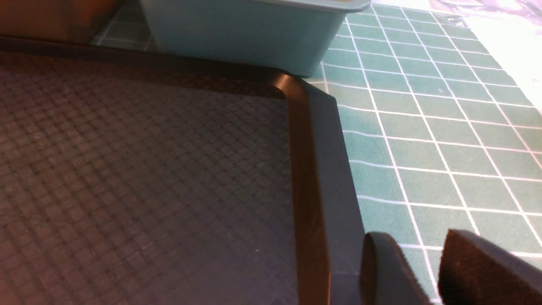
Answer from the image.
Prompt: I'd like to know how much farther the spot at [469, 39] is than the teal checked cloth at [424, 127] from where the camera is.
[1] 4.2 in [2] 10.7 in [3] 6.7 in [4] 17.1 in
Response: 3

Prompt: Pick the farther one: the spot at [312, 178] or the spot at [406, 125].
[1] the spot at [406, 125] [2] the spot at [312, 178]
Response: 1

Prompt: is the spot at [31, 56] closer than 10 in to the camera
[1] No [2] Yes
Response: 1

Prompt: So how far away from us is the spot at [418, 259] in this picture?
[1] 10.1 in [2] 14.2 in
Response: 1

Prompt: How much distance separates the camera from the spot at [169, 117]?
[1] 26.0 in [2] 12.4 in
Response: 2

